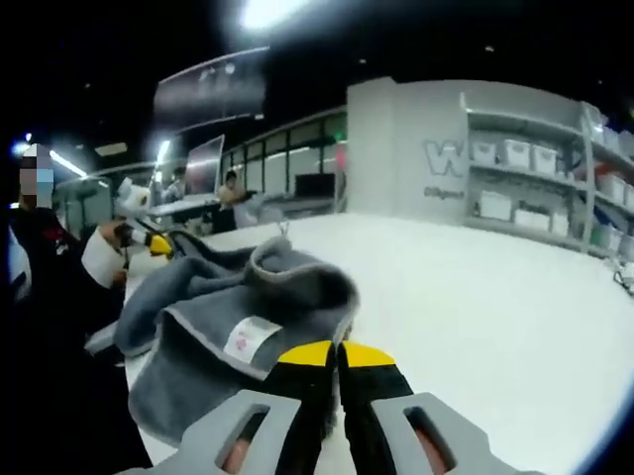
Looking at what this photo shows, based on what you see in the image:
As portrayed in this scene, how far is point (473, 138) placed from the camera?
6.130 ft

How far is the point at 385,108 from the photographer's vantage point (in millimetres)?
2326

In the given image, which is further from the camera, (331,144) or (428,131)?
(331,144)

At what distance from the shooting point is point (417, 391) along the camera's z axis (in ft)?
0.42

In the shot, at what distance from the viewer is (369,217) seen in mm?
1089

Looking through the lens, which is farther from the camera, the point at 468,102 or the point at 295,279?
the point at 468,102

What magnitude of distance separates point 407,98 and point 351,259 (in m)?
2.95

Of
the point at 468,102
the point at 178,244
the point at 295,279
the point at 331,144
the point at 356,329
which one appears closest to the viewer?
the point at 295,279

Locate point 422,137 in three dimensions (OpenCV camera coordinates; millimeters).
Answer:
(1194, -1442, 2303)

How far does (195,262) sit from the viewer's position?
24.8cm

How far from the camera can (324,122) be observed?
376.4cm

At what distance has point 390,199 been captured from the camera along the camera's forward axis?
263.4cm

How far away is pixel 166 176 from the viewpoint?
12.463ft

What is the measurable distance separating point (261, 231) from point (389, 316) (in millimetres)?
622

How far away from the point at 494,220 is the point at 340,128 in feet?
10.39

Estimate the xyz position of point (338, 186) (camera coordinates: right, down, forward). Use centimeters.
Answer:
(9.7, -85.9, 291.8)

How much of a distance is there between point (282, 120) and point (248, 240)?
16.015ft

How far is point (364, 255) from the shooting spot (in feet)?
1.53

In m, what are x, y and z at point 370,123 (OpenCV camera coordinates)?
(0.545, -1.710, 2.511)

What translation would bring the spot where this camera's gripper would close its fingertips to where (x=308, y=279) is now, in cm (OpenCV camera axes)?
(-3.0, -2.8, 4.2)

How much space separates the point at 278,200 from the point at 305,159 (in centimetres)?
217.9

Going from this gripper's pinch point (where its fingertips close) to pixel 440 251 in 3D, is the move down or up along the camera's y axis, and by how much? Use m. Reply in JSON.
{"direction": "up", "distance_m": 0.042}

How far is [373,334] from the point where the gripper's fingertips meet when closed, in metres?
0.10

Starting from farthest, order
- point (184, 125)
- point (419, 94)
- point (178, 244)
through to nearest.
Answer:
point (419, 94) > point (184, 125) > point (178, 244)

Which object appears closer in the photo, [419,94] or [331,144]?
[419,94]

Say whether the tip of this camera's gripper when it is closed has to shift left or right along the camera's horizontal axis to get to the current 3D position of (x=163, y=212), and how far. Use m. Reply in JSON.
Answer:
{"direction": "left", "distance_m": 0.548}

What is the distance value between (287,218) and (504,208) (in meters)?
2.49
